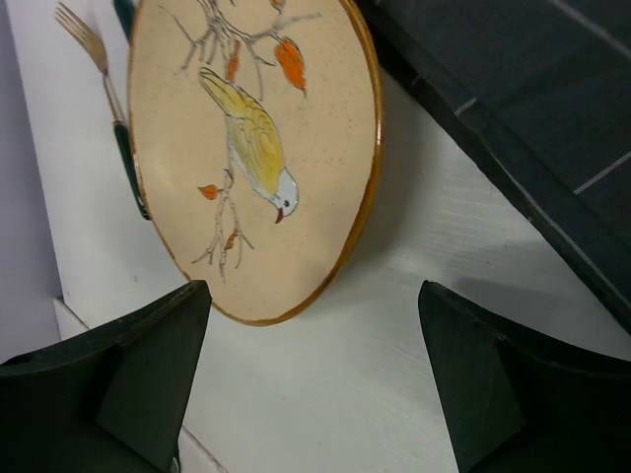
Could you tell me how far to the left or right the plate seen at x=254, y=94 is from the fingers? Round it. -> left 3 cm
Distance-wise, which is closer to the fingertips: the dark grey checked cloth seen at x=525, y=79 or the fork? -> the dark grey checked cloth
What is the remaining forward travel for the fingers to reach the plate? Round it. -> around 10 cm
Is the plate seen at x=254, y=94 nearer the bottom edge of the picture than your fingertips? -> no
